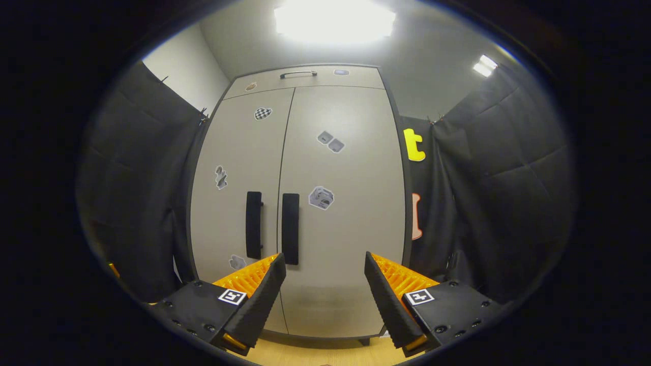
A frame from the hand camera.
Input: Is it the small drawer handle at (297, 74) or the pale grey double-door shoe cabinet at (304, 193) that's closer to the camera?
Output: the pale grey double-door shoe cabinet
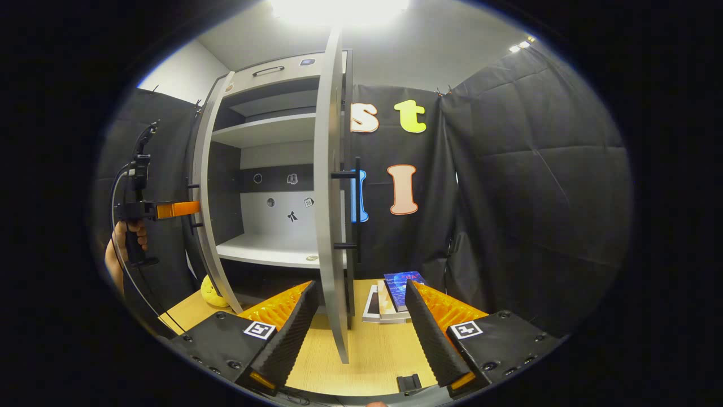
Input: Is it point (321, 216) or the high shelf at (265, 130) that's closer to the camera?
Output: point (321, 216)
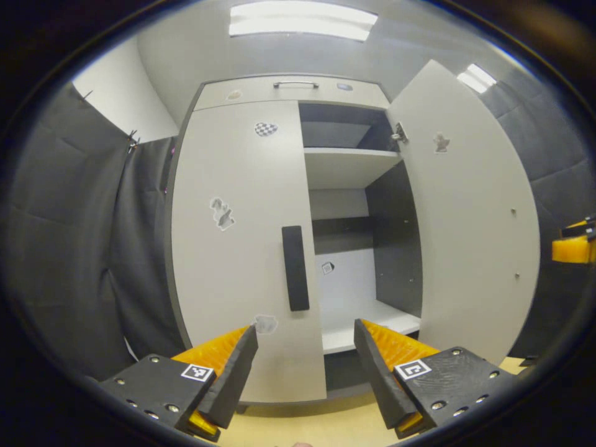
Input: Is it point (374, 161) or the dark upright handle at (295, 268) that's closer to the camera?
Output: the dark upright handle at (295, 268)
